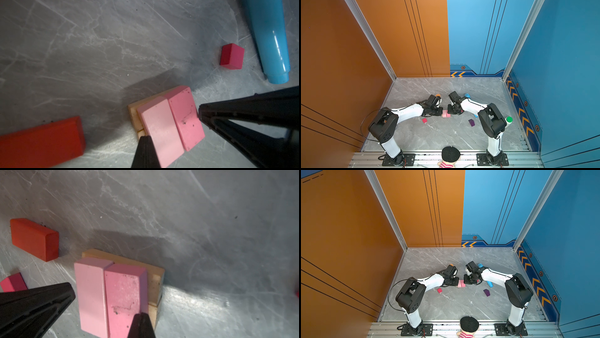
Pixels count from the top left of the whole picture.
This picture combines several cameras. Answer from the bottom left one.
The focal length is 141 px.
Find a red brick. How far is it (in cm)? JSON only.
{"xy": [34, 237], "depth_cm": 14.9}
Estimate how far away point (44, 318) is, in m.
0.108
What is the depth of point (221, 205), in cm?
9.2
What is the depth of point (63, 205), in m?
0.145
